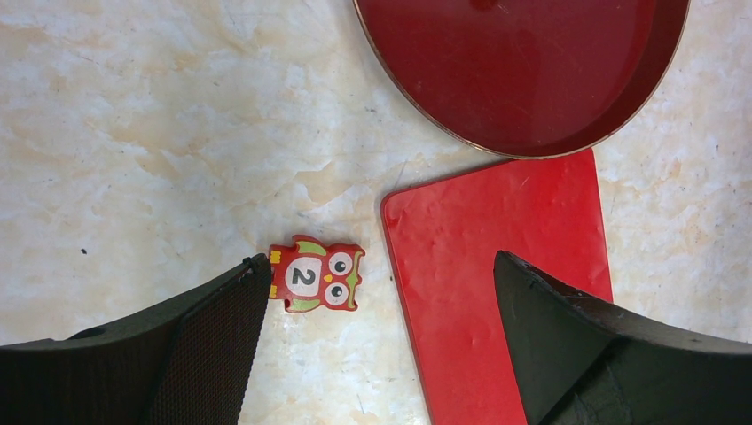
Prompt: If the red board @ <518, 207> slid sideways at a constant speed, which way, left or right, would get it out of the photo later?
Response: left

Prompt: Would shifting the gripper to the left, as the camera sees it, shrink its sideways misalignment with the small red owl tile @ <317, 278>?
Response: yes

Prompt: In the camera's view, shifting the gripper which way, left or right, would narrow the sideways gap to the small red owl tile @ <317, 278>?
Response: left

